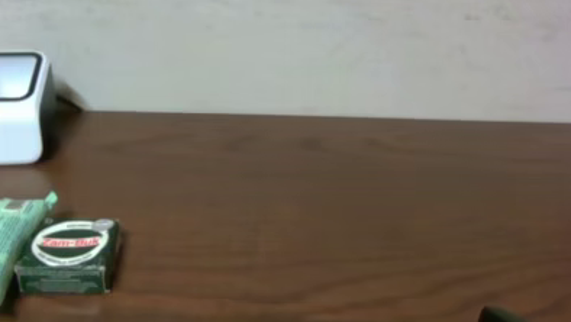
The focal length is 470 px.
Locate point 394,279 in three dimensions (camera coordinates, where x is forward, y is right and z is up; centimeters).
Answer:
(35.9, 8.0, -8.8)

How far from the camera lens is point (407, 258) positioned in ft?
1.254

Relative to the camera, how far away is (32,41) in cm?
54.5

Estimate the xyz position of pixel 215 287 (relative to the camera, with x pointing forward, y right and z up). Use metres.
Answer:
(0.331, -0.051, -0.091)

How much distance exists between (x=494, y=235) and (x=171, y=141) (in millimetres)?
338

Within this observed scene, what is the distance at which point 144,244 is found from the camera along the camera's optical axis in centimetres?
36.6

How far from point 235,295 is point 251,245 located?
57 mm

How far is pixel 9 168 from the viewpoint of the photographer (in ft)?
1.478

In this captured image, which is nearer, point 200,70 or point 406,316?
point 406,316

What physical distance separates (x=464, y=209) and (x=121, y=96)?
0.419 m

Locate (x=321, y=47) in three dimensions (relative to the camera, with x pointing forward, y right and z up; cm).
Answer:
(58.7, 4.0, 13.7)

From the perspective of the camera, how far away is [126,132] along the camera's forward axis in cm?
54.3

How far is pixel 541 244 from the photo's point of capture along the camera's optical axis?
41.8 cm

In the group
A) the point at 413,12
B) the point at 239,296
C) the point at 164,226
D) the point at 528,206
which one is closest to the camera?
the point at 239,296

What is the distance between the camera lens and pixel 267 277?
346 mm

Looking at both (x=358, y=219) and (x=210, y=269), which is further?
(x=358, y=219)

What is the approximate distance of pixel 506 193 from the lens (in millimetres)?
489

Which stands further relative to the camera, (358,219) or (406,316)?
(358,219)

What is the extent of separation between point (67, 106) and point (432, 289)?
1.592 feet

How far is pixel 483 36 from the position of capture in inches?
23.71

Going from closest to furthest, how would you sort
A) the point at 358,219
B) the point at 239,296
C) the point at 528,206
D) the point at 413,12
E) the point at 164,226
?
the point at 239,296, the point at 164,226, the point at 358,219, the point at 528,206, the point at 413,12

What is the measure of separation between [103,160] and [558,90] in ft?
1.859

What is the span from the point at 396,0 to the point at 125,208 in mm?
388
